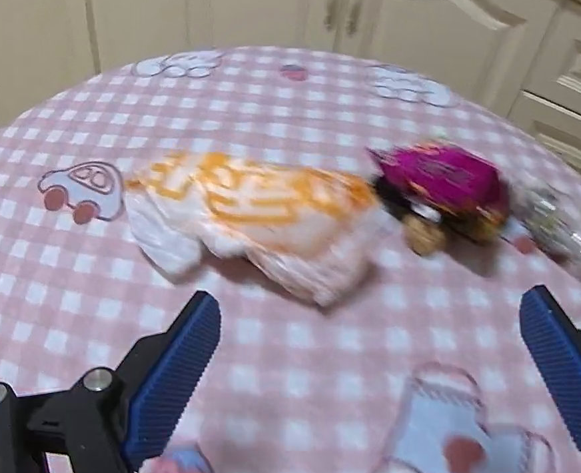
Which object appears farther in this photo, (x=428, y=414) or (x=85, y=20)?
(x=85, y=20)

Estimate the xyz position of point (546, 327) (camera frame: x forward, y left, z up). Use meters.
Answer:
(0.088, -0.063, -0.025)

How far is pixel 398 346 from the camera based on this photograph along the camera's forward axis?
0.191 m

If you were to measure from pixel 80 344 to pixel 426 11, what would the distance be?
0.766 m

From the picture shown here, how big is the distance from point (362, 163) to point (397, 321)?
0.372 feet

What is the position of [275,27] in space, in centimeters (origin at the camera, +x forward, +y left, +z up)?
(82.9, 4.7, 45.8)

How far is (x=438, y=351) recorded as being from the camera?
189 millimetres

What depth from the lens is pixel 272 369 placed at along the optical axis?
0.182 m

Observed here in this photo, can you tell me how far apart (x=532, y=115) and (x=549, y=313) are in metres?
0.810

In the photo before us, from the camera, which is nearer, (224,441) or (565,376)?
(565,376)

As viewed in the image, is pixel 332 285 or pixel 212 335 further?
pixel 332 285

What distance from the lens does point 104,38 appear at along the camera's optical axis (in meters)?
1.067

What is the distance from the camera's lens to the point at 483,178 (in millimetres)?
184

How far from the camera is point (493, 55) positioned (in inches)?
26.18

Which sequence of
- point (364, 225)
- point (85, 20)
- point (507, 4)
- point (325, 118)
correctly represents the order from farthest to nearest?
point (85, 20), point (507, 4), point (325, 118), point (364, 225)

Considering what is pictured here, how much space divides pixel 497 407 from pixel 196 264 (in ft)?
0.550

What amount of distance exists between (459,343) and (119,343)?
0.549 feet

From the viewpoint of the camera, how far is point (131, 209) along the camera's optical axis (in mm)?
213

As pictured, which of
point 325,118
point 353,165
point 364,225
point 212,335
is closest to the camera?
point 212,335

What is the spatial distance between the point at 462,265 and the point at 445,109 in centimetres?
15.3

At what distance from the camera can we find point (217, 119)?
11.10 inches

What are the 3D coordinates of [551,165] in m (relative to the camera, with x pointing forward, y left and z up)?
(0.280, -0.209, 0.054)

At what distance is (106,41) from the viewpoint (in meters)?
1.075
